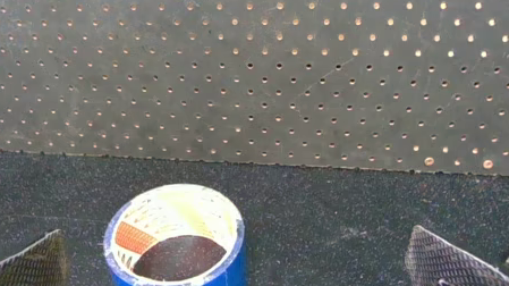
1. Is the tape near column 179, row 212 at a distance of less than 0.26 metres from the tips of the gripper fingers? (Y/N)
Y.
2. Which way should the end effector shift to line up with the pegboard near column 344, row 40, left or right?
Right.
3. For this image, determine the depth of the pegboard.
0.308 metres.
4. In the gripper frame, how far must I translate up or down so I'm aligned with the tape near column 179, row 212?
0.123 metres down.
